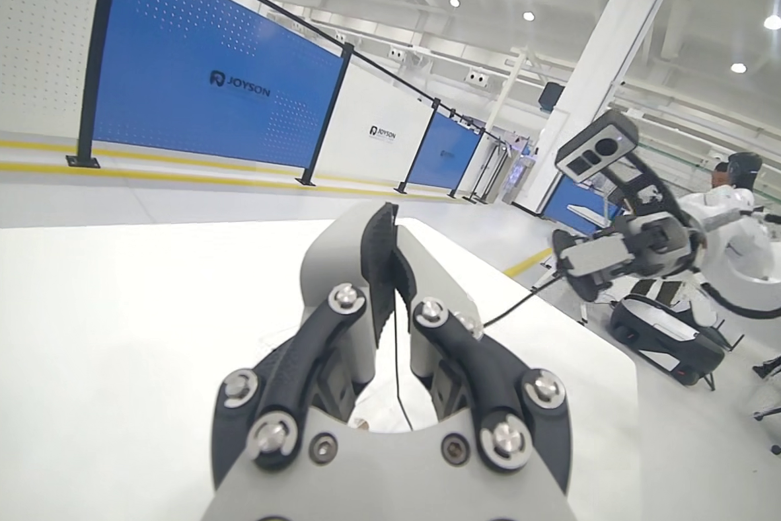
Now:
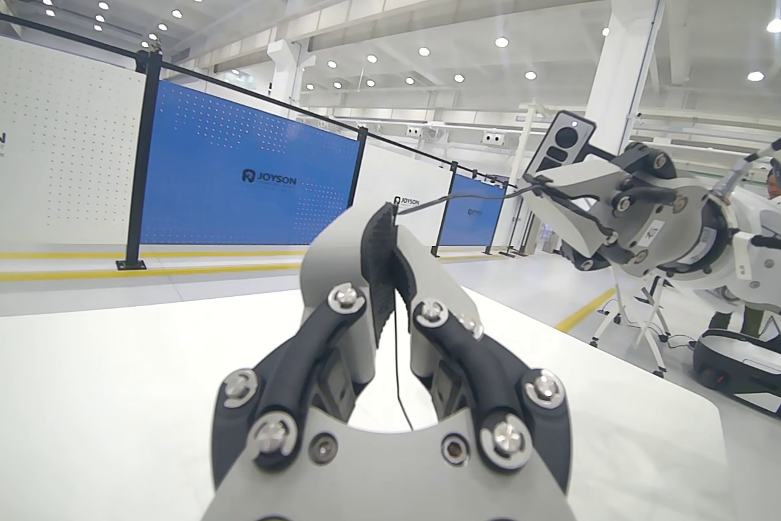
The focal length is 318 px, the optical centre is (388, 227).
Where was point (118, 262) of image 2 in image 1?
[69, 157]
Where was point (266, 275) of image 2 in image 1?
[232, 190]
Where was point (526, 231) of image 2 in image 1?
[491, 180]
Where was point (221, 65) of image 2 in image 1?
out of view
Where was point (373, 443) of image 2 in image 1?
on the gripper
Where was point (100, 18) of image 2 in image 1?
out of view
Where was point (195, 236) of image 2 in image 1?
[156, 139]
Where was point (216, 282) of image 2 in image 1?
[178, 192]
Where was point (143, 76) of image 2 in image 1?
out of view
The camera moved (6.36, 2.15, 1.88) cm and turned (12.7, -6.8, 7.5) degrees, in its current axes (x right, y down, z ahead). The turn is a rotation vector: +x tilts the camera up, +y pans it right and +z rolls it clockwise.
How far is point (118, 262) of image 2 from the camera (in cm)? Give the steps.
Match in image 1: (69, 157)
Lens distortion: too large to triangulate
Estimated depth ≈ 175.7 cm
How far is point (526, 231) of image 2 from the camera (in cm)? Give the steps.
Match in image 1: (491, 180)
Lens distortion: small
Without the rotation = (491, 180) rotated by (-12.7, 6.8, -7.5) degrees = (530, 234)
Parallax in x = 530 − 526 = 4 px, too small to triangulate
Estimated depth ≈ 588.2 cm
